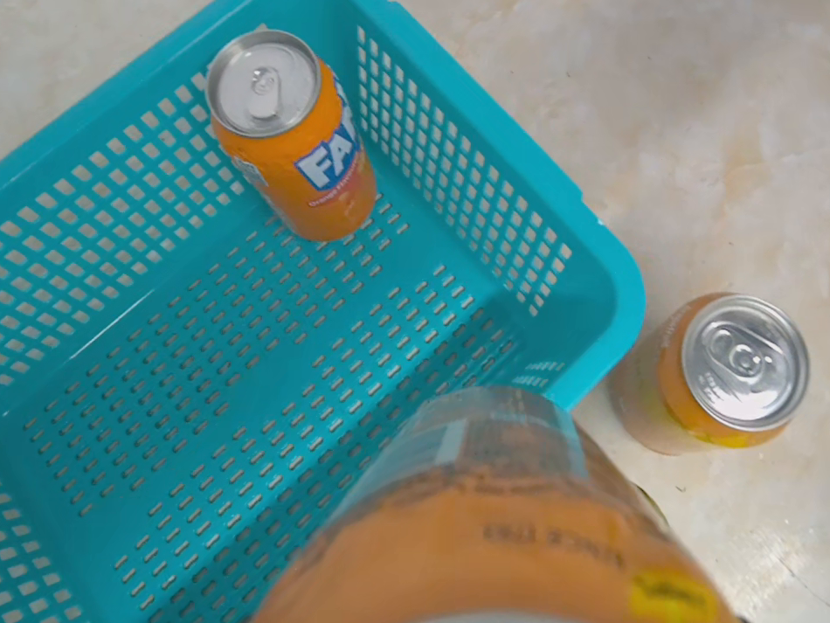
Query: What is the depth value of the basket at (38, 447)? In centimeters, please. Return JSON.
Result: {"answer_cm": 34.7}
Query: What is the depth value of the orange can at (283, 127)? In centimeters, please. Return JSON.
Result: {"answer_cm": 26.8}
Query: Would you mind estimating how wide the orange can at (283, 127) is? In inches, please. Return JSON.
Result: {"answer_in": 2.4}
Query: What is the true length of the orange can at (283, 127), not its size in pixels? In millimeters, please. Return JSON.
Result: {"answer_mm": 113}
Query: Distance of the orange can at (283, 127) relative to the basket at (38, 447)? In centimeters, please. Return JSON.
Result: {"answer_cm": 24.5}
